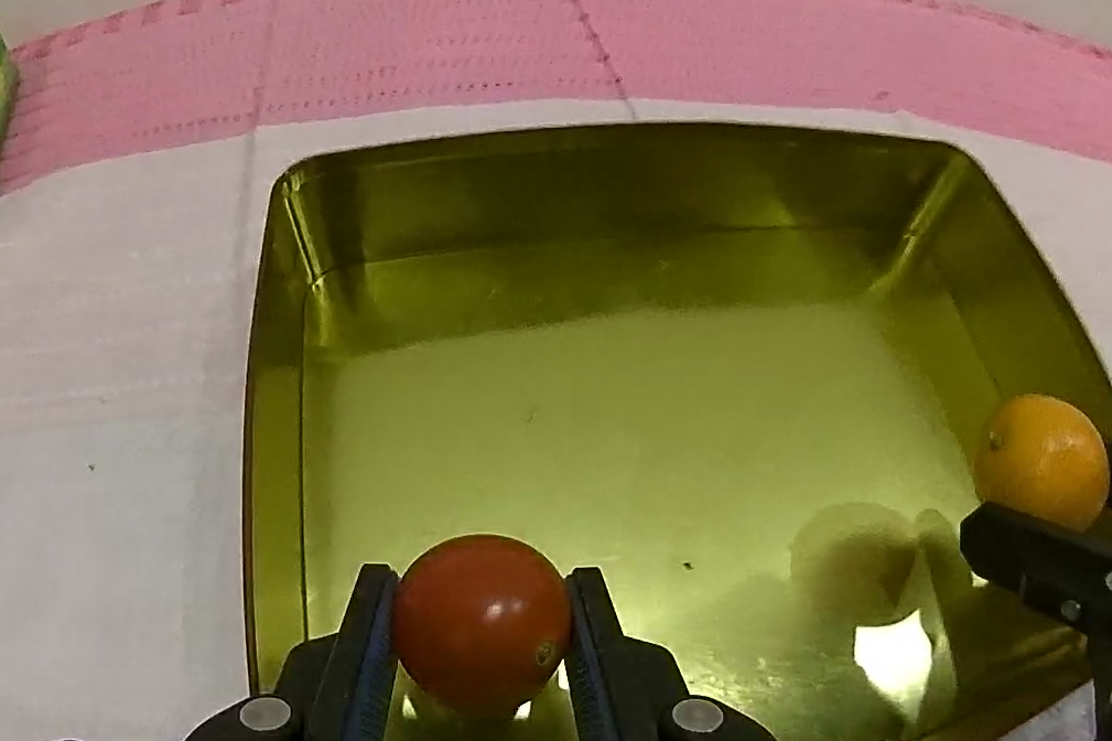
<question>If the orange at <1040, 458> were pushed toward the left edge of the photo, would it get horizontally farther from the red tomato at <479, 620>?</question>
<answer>no</answer>
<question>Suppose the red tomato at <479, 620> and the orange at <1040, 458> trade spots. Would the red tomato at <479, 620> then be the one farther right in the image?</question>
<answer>yes</answer>
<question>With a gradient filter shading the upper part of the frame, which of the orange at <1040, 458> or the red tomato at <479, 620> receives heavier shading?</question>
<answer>the orange</answer>
